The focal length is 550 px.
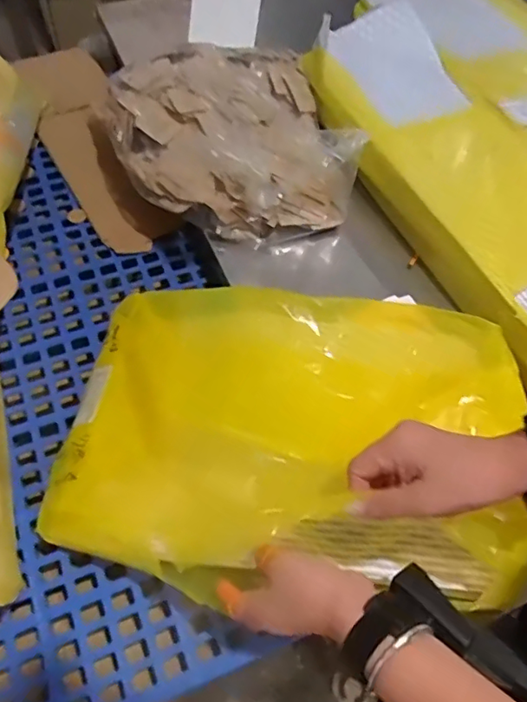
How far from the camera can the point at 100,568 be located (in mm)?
601

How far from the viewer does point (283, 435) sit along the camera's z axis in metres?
0.541

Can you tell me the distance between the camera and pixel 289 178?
779mm

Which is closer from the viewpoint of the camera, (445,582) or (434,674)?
(434,674)

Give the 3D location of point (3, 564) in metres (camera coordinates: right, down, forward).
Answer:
(-0.252, 0.207, 0.531)

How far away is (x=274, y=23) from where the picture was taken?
1.130 metres

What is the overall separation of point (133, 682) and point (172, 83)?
0.757m

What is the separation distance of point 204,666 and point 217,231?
1.721 feet

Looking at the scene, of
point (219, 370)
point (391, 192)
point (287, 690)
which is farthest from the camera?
point (287, 690)

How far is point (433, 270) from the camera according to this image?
743 millimetres

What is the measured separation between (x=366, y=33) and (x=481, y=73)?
22.2 centimetres

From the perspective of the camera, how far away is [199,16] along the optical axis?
1126 mm

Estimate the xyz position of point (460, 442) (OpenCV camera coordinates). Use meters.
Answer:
(0.147, 0.068, 0.408)

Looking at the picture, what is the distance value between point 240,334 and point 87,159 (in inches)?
19.68

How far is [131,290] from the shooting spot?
79.2 cm

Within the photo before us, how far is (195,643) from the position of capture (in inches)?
22.36

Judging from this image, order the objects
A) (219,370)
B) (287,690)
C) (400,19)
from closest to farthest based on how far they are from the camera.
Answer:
(219,370)
(400,19)
(287,690)

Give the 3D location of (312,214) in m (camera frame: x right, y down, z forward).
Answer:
(0.070, -0.195, 0.781)

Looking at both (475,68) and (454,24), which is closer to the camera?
(475,68)

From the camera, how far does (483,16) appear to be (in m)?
1.082

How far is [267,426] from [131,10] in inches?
37.00

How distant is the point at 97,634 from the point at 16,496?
0.581ft

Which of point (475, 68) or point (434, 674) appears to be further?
point (475, 68)
